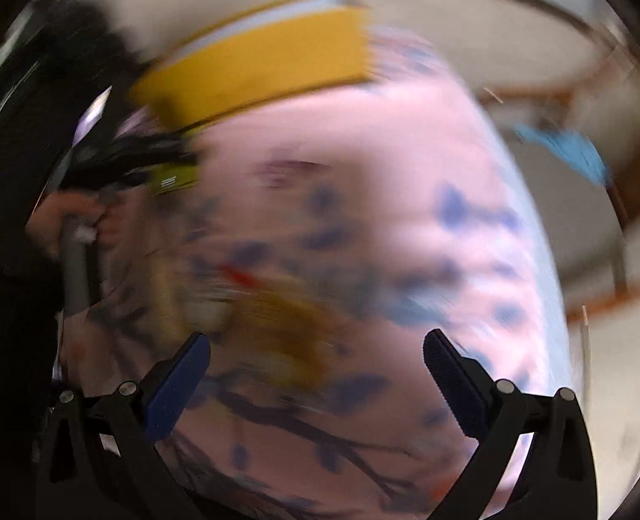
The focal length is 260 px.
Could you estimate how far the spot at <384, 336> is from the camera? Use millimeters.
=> 172
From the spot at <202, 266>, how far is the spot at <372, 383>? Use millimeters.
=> 178
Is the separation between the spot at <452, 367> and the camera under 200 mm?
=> yep
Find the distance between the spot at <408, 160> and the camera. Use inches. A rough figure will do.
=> 9
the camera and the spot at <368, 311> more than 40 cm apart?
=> nope
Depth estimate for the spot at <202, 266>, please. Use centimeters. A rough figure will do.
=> 23
